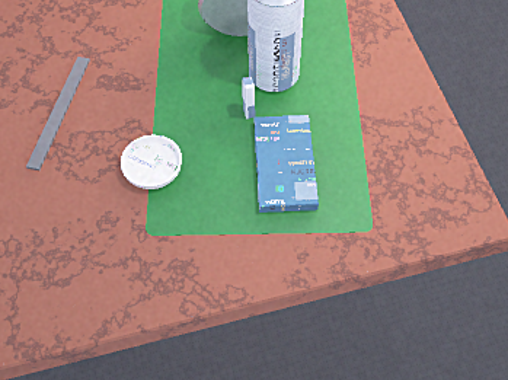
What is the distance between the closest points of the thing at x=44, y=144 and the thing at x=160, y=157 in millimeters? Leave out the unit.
77
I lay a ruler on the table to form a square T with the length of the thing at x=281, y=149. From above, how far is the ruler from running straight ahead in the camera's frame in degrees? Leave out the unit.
87
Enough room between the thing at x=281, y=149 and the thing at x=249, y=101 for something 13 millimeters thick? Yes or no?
no
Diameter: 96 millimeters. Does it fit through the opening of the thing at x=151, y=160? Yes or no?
no
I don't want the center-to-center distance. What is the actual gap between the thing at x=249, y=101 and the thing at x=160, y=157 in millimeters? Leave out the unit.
78
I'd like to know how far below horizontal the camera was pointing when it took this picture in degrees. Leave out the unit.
60
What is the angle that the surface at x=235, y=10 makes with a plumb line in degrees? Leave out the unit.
0
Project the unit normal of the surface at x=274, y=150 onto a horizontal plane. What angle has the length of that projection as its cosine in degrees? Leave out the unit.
90
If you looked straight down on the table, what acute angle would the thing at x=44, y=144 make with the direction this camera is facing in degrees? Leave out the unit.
13
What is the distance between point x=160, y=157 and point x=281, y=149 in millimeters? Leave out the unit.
119
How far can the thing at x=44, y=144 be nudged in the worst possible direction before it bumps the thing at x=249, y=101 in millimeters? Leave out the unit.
176
